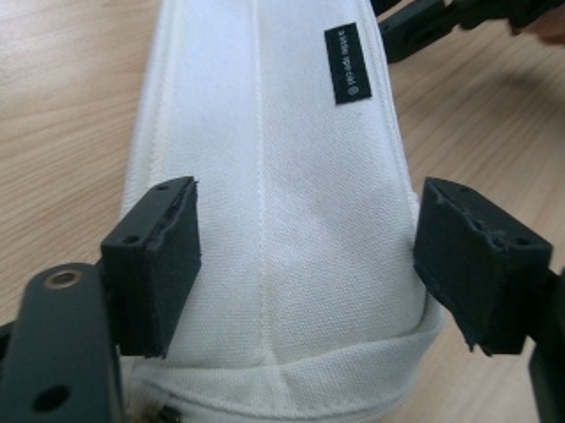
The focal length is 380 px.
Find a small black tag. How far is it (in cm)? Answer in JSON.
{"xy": [350, 80], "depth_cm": 15.6}
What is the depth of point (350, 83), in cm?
15.4
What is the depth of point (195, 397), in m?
0.098
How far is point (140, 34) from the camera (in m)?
0.217
